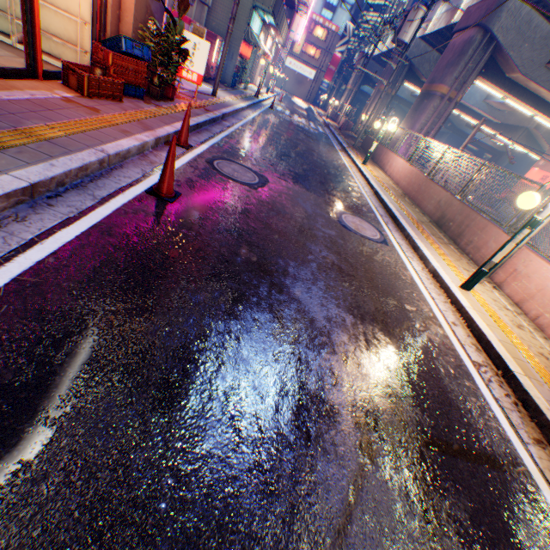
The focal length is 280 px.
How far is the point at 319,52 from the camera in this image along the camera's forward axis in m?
53.1

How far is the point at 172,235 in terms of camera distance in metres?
3.39

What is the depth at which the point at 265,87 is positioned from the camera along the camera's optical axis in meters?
35.6

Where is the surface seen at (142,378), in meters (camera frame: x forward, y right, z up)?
(1.96, -0.94, -0.74)

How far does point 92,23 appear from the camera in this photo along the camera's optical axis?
5.95 metres

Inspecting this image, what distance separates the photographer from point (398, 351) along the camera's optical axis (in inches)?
135

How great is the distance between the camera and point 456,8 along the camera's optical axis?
17.9 meters

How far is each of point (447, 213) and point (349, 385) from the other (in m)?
8.79

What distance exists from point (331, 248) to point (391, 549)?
3.97 metres

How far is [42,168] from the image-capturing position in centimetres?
303

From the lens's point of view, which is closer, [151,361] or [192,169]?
[151,361]

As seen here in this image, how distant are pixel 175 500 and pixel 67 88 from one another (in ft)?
23.3

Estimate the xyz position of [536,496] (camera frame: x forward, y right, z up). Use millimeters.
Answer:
(2561, 2437, -2060)

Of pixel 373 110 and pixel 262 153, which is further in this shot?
pixel 373 110

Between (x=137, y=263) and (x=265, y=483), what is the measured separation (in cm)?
223

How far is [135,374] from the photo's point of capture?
196 centimetres

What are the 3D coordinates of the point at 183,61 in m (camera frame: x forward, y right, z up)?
(7.61, -2.53, 5.91)

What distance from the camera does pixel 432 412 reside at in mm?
2850

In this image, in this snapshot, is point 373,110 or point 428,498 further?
point 373,110

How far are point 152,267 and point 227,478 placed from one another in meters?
2.00

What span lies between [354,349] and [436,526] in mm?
1520

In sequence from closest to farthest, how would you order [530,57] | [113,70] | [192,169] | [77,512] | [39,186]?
[77,512]
[39,186]
[192,169]
[113,70]
[530,57]

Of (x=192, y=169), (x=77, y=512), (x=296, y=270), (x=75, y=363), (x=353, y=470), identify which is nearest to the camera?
(x=77, y=512)
